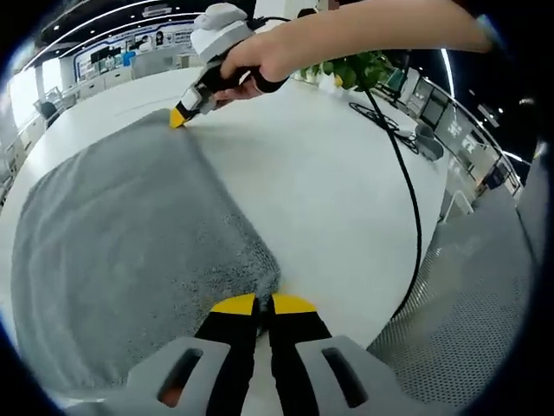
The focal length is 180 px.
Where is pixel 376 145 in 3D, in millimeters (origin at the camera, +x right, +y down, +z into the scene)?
(252, -156, 359)

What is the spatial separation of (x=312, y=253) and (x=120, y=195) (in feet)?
0.664

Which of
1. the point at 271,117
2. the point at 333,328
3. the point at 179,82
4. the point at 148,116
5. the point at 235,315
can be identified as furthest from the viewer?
the point at 179,82

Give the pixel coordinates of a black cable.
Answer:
(410, 191)

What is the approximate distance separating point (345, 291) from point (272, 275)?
6.9cm

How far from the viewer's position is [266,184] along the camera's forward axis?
20.0 centimetres

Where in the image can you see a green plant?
[363, 65]

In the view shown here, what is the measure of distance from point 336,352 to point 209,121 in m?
0.332

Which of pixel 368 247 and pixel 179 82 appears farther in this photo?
pixel 179 82

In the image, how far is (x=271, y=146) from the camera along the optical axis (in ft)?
0.827

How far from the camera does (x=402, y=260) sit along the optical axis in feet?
0.561

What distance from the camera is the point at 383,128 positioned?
47.9cm

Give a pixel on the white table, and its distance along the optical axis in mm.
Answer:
(329, 191), 214 mm

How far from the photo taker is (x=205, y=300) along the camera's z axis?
108mm

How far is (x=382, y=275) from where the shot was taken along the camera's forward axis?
15.5 cm

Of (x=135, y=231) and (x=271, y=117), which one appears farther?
(x=271, y=117)

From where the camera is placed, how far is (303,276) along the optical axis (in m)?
0.142

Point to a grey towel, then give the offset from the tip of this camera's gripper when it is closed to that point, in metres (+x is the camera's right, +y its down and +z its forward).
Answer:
(129, 225), offset (-0.123, -0.038, 0.005)

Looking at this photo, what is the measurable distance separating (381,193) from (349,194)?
0.229 ft

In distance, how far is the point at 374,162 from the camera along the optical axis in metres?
0.296

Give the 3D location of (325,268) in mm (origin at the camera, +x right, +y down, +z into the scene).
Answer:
(48, 50, 150)
